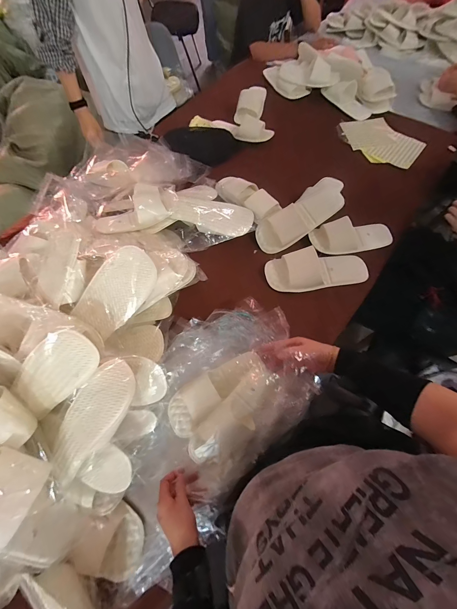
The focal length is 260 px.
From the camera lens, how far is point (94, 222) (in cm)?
71.1

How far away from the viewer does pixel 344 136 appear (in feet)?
3.16

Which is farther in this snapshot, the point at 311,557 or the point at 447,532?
the point at 311,557

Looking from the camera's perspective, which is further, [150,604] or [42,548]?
[150,604]

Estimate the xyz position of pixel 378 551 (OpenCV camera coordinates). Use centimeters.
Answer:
(11.6, 19.1, 20.1)

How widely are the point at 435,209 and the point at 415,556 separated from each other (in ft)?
6.60

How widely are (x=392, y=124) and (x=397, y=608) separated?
136.3 centimetres

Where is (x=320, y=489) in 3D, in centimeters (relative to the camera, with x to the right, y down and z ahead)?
(9.4, 18.9, 26.6)

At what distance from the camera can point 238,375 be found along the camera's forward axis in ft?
1.91

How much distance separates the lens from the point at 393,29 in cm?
136.1

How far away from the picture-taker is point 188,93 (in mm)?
1454

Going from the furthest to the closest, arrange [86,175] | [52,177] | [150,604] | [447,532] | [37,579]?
[86,175] → [52,177] → [150,604] → [37,579] → [447,532]

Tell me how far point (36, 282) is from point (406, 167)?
3.739 ft

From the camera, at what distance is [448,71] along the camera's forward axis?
3.721ft

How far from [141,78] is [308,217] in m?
0.89

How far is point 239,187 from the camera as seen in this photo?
0.82 m

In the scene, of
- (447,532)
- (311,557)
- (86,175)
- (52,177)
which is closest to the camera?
(447,532)

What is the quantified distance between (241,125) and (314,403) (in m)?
0.95

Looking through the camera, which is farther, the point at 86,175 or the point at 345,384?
the point at 86,175

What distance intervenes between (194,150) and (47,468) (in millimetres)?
971

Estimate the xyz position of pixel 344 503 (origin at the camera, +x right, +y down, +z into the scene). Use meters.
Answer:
(0.106, 0.183, 0.239)

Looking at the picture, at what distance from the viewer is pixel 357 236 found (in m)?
0.74

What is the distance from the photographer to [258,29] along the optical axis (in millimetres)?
1439
